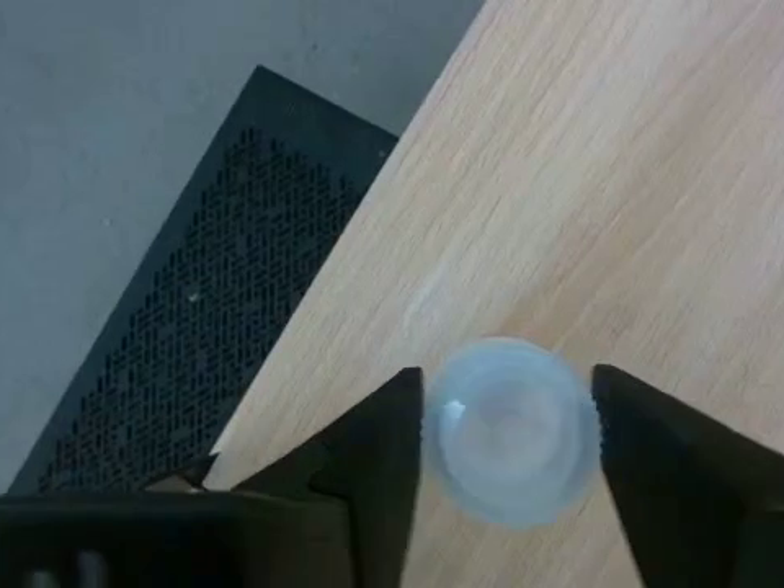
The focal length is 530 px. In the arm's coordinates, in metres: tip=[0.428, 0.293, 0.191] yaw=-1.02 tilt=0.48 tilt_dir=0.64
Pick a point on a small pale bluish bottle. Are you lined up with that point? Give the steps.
Small pale bluish bottle: pixel (503, 433)
Where the gripper would land: (506, 391)
Gap right in the picture ≈ -0.001 m
Gap up in the picture ≈ -0.005 m
Picture right, in the arm's axes = (cos(yaw), sin(yaw)) = (cos(-1.02), sin(-1.02)) = (0.523, -0.852)
Picture up, in the arm's axes = (-sin(yaw), cos(yaw)) = (0.852, 0.523)
Move = gap right * picture right + gap up * picture up = -0.001 * (0.523, -0.852) + (-0.005) * (0.852, 0.523) = (-0.005, -0.002) m
Target = tip + move = (0.428, 0.293) + (-0.005, -0.002) = (0.423, 0.291) m
Length of the move = sqrt((-0.005)^2 + (-0.002)^2) = 0.005 m
Lined up (within 0.02 m)? 0.005 < 0.02, so yes
